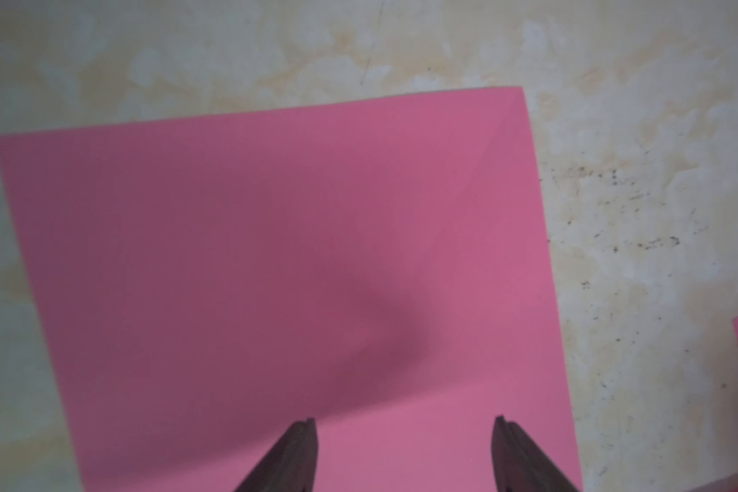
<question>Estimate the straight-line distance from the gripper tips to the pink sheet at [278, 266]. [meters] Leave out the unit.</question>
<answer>0.064</answer>
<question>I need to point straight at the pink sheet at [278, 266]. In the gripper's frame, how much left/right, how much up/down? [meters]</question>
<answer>left by 0.041, up by 0.037</answer>
